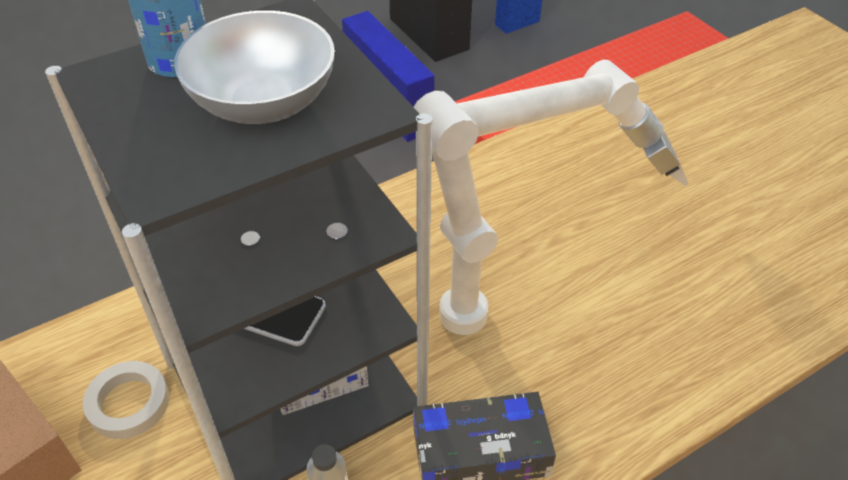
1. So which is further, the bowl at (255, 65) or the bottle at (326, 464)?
Probably the bottle.
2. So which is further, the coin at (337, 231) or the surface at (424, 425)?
Probably the surface at (424, 425).
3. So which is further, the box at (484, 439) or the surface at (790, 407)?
Probably the surface at (790, 407).
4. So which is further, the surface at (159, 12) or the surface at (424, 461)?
Probably the surface at (424, 461).
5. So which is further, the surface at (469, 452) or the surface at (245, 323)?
Probably the surface at (469, 452).
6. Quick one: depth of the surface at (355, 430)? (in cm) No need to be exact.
It's about 114 cm away.
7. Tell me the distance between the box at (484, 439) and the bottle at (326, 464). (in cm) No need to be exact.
Approximately 22 cm.
